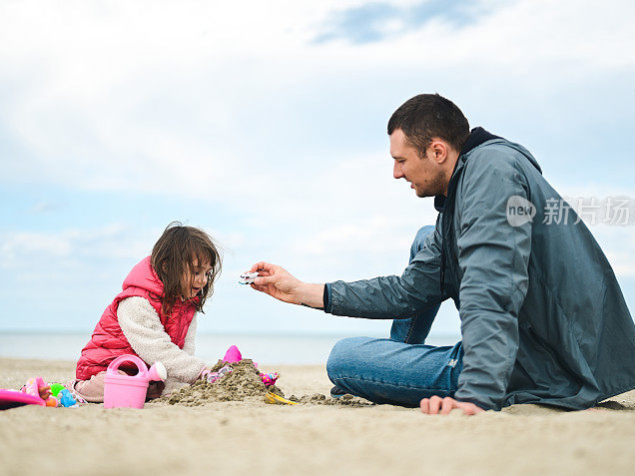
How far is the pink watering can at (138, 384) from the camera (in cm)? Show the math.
Endpoints: (104, 380), (165, 379)
True size ≈ 34.1 cm
Size in pixels = sqrt((165 - 104)^2 + (380 - 379)^2) = 61 px
Focal length ≈ 640 px
Depth = focal length * true size / size in pixels = 640 * 34.1 / 61 = 357.8 cm
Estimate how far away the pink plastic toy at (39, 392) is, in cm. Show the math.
Endpoints: (25, 382), (59, 402)
True size ≈ 22.2 cm
Size in pixels = sqrt((59 - 25)^2 + (402 - 382)^2) = 39 px
Depth = focal length * true size / size in pixels = 640 * 22.2 / 39 = 364.3 cm
